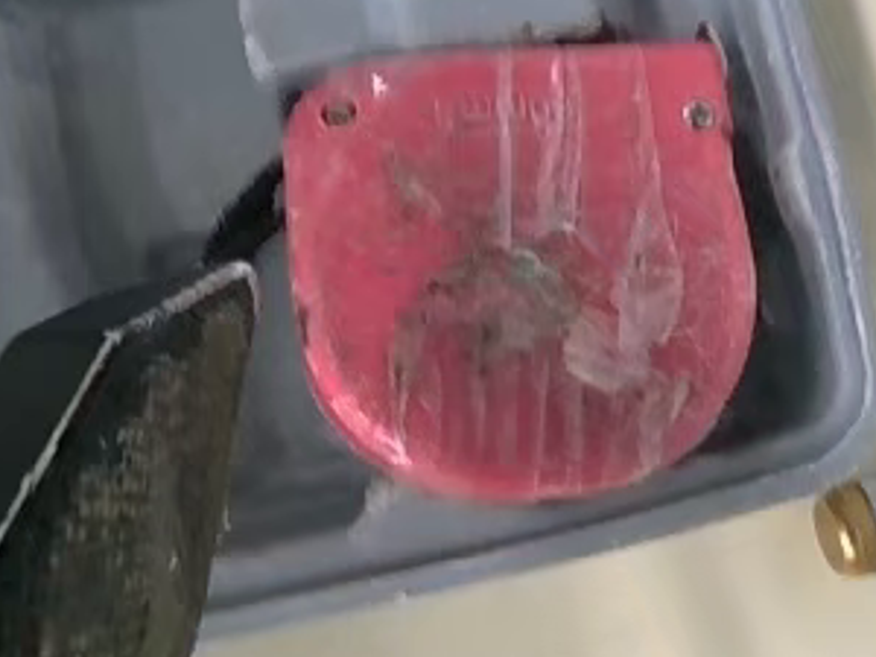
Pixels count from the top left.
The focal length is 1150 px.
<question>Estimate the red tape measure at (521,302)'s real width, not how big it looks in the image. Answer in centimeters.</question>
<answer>6.1</answer>
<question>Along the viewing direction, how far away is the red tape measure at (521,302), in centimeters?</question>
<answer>14.7</answer>
